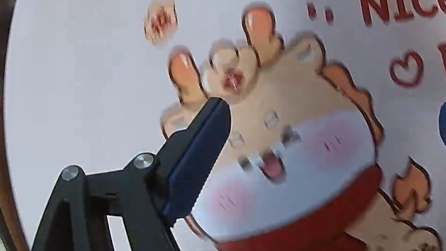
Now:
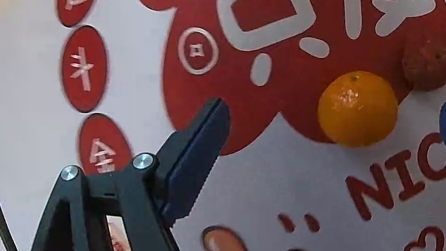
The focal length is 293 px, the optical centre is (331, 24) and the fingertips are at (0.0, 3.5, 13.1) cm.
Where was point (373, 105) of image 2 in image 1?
out of view
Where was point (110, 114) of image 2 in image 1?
out of view
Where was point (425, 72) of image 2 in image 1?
out of view
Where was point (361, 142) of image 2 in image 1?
out of view
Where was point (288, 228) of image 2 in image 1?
[311, 14]
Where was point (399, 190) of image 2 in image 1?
[395, 11]
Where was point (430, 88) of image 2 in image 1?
out of view
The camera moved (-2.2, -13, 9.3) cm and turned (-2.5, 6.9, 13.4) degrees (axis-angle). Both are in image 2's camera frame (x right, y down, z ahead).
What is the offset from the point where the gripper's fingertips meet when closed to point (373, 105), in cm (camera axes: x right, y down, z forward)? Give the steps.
Same point in image 1: out of view, so can't triangulate
Depth by eye ≈ 13.4 cm
Right of the camera = (x - centre x) * depth / focal length = (373 - 331) * 13.4 / 293 = 1.9 cm
Down from the camera = (y - centre y) * depth / focal length = (105 - 24) * 13.4 / 293 = 3.7 cm
Offset = (right, down, depth) - fingertips = (1.9, 3.7, 13.4) - (0.0, 3.5, 13.1) = (1.9, 0.2, 0.3) cm
Between the fingers? maybe
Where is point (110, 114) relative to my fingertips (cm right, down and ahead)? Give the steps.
Same point in image 1: out of view, so can't triangulate
Depth by eye ≈ 14.7 cm
Right of the camera ≈ -14.7 cm
Down from the camera ≈ 6.0 cm
Offset = (right, down, depth) - fingertips = (-14.7, 6.0, 14.7) - (0.0, 3.5, 13.1) = (-14.7, 2.5, 1.6) cm
Between the fingers? no
